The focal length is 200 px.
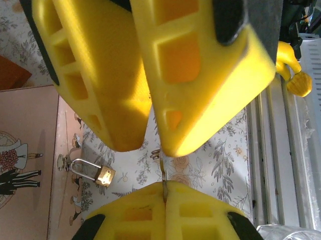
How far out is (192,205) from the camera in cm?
7.1

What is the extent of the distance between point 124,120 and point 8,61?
1.548 feet

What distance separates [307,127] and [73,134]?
39.7cm

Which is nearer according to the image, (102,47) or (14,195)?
(102,47)

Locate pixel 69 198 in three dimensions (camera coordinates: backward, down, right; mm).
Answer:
(-284, 115, -135)

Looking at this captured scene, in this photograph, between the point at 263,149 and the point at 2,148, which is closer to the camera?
the point at 2,148

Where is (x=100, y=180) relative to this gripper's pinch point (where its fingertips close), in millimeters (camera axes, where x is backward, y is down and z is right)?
(-215, 61, -99)

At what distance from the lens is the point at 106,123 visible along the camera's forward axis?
67 mm

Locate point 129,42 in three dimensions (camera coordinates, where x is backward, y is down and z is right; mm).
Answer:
(-77, -31, -13)

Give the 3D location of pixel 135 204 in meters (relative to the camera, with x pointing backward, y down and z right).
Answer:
(-0.071, 0.031, -0.010)

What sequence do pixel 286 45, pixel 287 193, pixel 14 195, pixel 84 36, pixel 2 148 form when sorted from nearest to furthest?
pixel 84 36
pixel 14 195
pixel 2 148
pixel 287 193
pixel 286 45

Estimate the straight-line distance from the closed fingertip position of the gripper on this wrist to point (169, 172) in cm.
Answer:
23.9

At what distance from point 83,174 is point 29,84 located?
0.25 meters

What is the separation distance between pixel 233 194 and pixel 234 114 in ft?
0.96

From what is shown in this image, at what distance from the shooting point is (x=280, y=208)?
29.8cm

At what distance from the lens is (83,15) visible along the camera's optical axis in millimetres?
61

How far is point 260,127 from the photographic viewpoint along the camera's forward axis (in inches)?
13.46

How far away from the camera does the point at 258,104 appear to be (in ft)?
1.17

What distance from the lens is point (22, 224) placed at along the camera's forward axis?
0.24 meters

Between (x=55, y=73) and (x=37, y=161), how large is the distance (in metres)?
0.24

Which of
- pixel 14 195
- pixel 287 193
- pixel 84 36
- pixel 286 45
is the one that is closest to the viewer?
pixel 84 36

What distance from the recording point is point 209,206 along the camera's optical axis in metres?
0.07

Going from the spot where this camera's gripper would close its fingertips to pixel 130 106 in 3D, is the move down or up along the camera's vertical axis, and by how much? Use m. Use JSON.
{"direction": "up", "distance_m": 0.040}

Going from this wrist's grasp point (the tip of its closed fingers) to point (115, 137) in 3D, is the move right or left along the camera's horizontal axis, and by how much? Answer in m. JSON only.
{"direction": "left", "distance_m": 0.019}

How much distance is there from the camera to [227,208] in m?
0.07

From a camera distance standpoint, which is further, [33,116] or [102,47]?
[33,116]

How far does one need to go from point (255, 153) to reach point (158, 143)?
0.541ft
